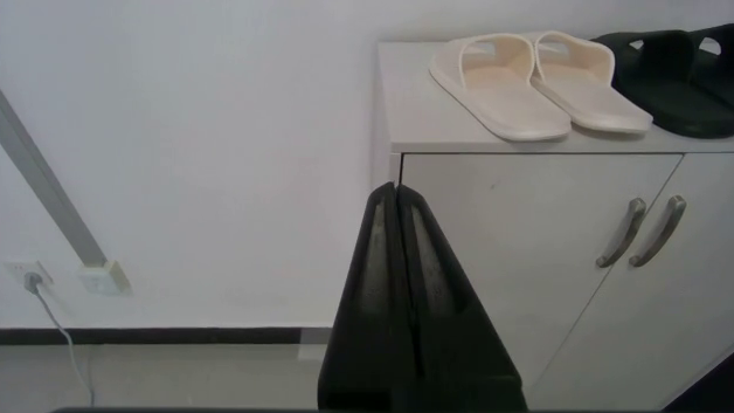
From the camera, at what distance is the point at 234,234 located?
0.814m

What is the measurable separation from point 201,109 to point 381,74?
13.56 inches

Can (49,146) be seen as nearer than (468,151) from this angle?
No

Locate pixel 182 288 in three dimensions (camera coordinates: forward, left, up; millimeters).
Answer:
(913, 450, -200)

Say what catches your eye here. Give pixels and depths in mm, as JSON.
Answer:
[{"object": "cream slippers", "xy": [541, 78], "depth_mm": 417}]

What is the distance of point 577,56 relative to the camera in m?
0.442

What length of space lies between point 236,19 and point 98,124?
0.313m

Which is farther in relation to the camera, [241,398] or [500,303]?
[241,398]

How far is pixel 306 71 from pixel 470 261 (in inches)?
15.52

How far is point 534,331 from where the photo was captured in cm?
56.0

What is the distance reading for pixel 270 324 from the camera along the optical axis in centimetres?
102.1

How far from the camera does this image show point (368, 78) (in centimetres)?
62.3

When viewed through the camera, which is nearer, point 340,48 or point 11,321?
point 340,48

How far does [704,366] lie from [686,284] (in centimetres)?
28.0

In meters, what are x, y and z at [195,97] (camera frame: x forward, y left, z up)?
(0.629, 0.286, 0.181)

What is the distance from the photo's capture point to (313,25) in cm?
57.8

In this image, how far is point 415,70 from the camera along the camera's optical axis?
1.585 feet

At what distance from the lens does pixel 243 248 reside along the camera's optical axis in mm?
839
